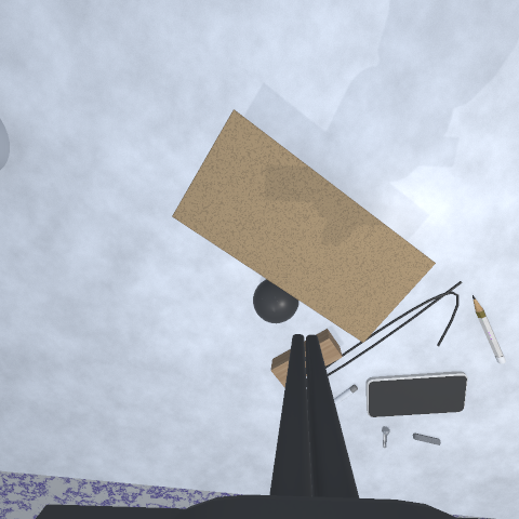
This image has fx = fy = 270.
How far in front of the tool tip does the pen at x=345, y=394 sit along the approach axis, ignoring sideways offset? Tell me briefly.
188 mm ahead.
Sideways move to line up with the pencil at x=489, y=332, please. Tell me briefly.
About 254 mm right.
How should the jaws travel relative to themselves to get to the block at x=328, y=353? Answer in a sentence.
Move the gripper 37 mm right, 131 mm down and 171 mm forward.
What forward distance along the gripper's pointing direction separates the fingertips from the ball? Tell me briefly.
Approx. 141 mm.
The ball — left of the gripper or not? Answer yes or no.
Yes.
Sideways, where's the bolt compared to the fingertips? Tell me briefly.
131 mm right, approximately.
